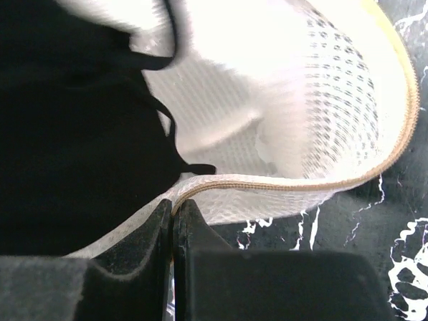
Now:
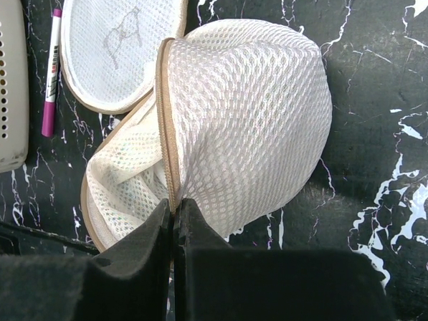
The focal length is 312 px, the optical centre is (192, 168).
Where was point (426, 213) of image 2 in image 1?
out of view
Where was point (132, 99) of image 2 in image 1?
hidden
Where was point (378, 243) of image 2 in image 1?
[427, 259]
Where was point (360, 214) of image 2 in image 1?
[411, 225]
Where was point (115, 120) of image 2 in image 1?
hidden
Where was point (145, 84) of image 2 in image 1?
hidden
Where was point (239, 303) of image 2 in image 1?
on the gripper
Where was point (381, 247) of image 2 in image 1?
out of view
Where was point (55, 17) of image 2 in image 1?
out of view
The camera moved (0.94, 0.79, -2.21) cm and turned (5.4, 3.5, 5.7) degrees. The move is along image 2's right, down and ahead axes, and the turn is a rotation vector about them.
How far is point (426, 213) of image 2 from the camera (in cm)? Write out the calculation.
Match in image 1: out of view, so can't triangulate
Estimated depth ≈ 19.8 cm
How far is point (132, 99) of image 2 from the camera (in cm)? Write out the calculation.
Match in image 1: hidden, so can't triangulate
Estimated depth ≈ 27.2 cm
